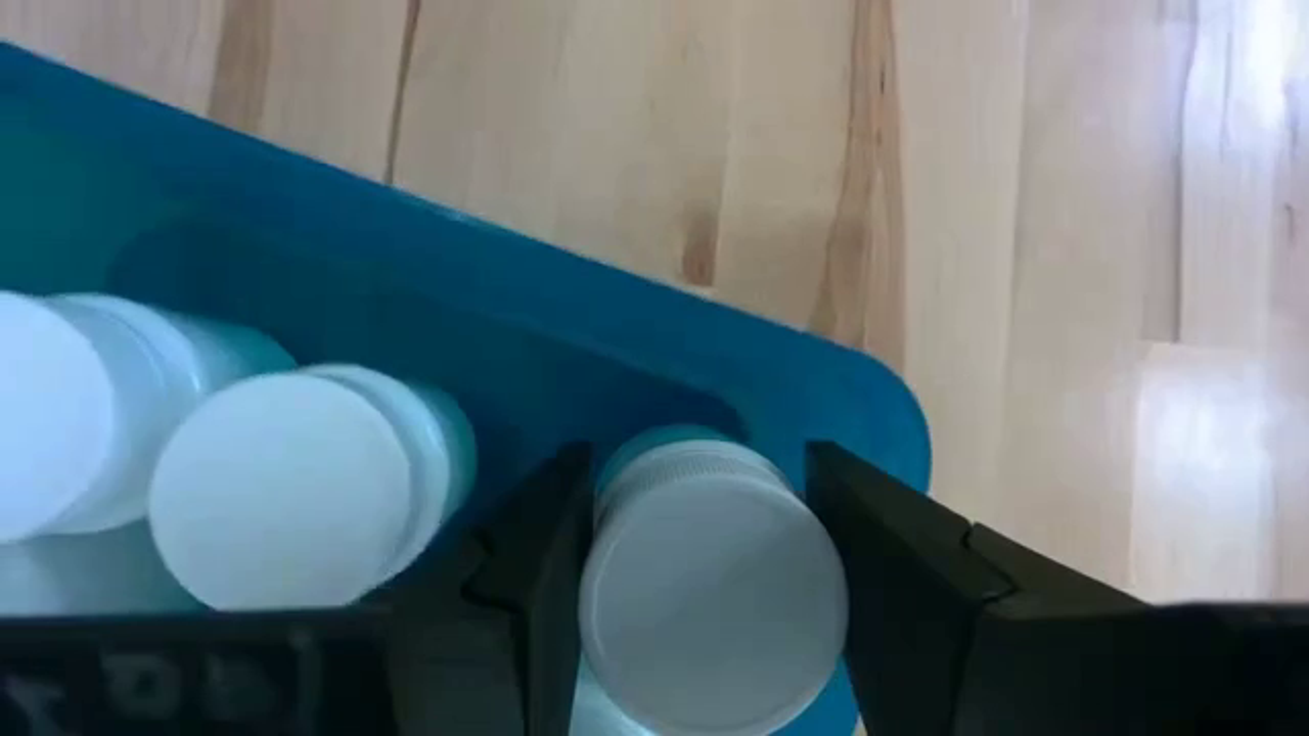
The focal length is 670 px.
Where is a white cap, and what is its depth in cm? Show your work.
Location: (279, 489)
Endpoints: (152, 491), (408, 491)
Apparent size = 408 - 152 = 256 px
True size ≈ 3.4 cm
Distance from the camera = focal length · true size / apparent size = 670 · 3.4 / 256 = 8.9 cm
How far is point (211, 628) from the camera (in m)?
0.035
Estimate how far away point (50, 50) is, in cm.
15.9
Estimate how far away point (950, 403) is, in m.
0.190
